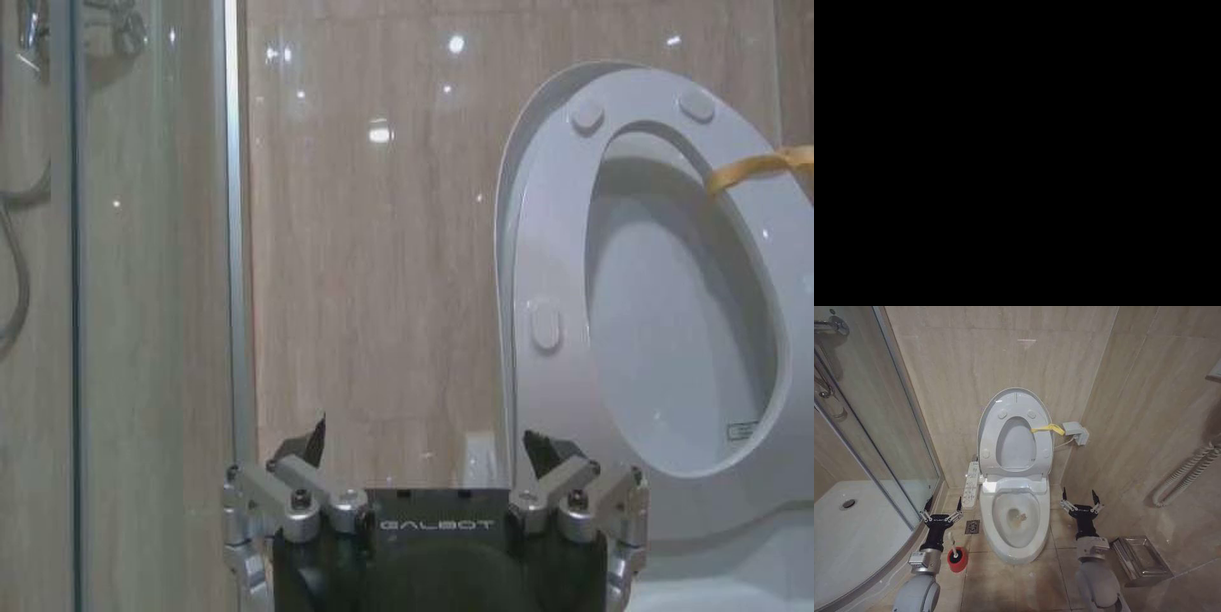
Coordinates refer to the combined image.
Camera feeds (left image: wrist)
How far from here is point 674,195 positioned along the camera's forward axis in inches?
20.14

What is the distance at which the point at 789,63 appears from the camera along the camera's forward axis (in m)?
0.754

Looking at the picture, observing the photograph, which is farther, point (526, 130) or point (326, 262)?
point (326, 262)

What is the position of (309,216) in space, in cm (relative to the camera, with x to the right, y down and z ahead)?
(-17.3, -12.3, 73.0)

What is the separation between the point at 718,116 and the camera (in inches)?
19.02

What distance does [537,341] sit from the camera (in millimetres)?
433

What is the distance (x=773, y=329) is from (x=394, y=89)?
0.612 metres

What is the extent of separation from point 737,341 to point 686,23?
503 mm

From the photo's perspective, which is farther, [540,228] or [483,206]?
[483,206]

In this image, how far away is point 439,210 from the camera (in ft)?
2.369

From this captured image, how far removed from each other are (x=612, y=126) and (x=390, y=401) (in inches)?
17.31

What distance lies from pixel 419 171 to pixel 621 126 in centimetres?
33.9

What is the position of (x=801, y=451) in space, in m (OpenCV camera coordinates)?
(0.400, 0.109, 0.415)

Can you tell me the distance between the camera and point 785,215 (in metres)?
0.445

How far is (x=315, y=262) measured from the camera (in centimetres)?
72.2

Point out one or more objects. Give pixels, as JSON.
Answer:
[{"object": "lid", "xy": [662, 320]}]

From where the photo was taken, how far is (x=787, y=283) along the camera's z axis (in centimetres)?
42.7
